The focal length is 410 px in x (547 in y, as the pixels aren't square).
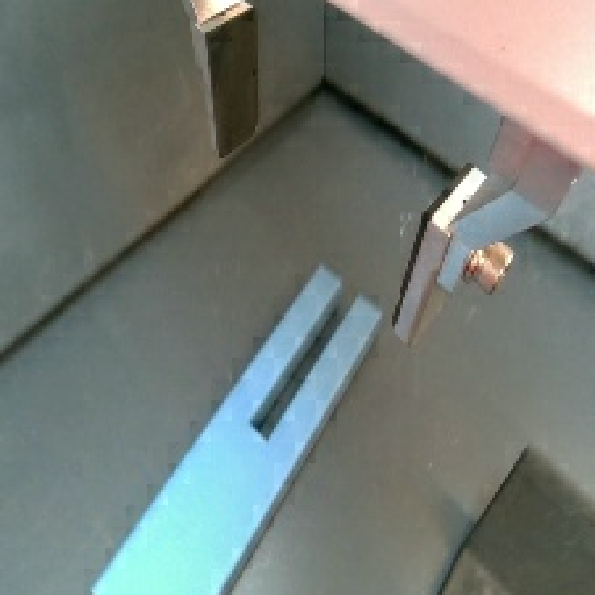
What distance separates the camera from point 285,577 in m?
0.170

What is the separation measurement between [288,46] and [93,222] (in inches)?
6.39

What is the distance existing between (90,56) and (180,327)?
12.2 centimetres

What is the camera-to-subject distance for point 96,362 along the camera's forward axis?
21.2 cm

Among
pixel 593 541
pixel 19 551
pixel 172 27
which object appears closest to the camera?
pixel 593 541

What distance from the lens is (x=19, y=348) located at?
0.704 feet

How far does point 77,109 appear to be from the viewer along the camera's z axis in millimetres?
219

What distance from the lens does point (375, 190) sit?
0.272 metres

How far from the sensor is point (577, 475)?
0.625ft

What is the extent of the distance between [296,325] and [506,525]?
0.359 feet

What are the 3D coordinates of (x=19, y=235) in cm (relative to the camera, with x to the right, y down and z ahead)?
(-14.4, -2.4, 20.8)

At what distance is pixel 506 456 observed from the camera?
194mm

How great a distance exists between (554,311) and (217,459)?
0.628 ft

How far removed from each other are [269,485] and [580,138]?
0.472ft

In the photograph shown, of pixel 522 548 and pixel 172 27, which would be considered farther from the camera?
pixel 172 27

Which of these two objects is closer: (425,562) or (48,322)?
(425,562)

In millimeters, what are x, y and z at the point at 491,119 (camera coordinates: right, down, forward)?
(120, -83, 258)

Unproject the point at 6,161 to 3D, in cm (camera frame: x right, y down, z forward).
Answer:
(-14.7, -5.1, 20.3)

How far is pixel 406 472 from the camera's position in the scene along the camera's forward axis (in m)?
0.190

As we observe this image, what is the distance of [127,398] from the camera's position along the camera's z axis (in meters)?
0.204

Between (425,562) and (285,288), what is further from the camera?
(285,288)

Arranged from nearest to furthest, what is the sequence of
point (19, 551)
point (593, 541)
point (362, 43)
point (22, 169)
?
point (593, 541) < point (19, 551) < point (22, 169) < point (362, 43)
